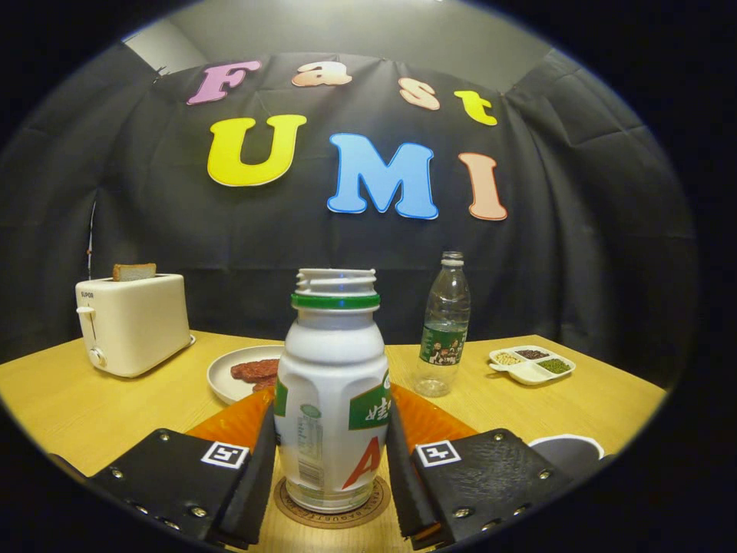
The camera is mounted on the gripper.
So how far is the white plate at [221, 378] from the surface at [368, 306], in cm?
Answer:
approx. 27.6 cm
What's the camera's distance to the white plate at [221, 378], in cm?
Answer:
approx. 25.5 cm
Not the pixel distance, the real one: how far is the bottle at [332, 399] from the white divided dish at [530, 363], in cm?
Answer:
approx. 38.5 cm
